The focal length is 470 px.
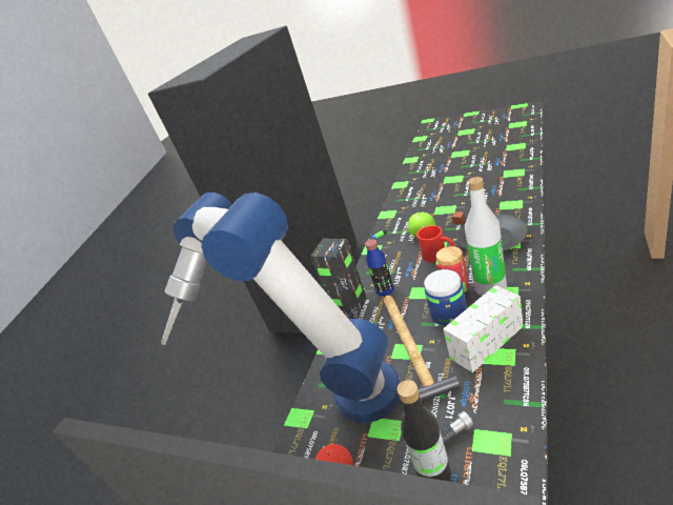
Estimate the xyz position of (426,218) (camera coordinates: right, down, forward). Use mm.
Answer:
(263, -100, 1374)

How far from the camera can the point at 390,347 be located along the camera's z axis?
1.096 metres

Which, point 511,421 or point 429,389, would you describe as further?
point 429,389

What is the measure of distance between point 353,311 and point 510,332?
38.3 cm

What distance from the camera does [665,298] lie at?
1861mm

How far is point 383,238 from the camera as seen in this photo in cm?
148.2

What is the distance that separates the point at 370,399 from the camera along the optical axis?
37.41 inches

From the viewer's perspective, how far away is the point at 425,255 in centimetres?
130.6

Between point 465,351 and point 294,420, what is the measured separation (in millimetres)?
388

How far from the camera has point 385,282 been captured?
1.230 m

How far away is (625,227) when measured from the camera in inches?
89.00

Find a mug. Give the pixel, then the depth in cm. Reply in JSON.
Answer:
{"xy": [431, 244], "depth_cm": 127.4}

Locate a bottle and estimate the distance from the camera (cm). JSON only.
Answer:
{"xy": [484, 242], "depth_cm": 104.6}

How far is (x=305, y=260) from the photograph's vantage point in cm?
224.2

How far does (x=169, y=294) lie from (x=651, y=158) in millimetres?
1975

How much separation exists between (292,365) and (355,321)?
128.8 cm

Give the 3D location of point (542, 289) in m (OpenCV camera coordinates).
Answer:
(0.484, 0.088, 1.105)

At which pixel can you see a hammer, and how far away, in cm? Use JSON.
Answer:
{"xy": [417, 360], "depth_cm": 100.9}

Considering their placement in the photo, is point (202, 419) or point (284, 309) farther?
point (202, 419)

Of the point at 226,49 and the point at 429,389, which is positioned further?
the point at 226,49
